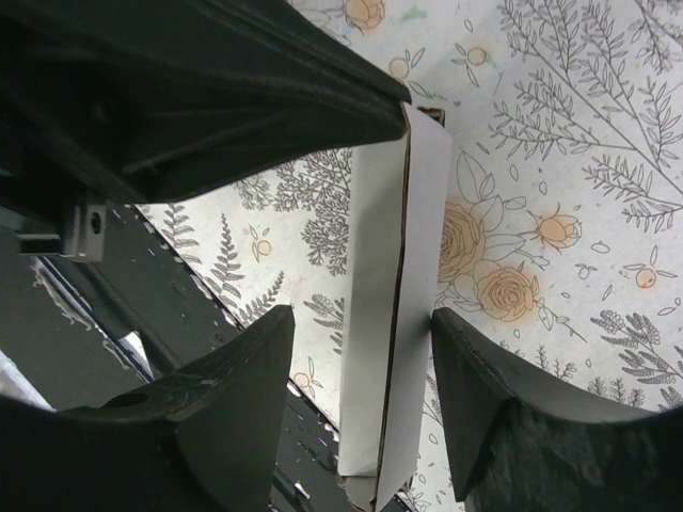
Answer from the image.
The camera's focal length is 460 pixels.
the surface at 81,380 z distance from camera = 0.268 meters.
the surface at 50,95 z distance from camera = 0.089 meters.
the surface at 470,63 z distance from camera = 0.215 meters.
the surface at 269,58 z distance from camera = 0.102 meters.
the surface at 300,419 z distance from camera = 0.250 meters.
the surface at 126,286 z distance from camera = 0.260 meters.
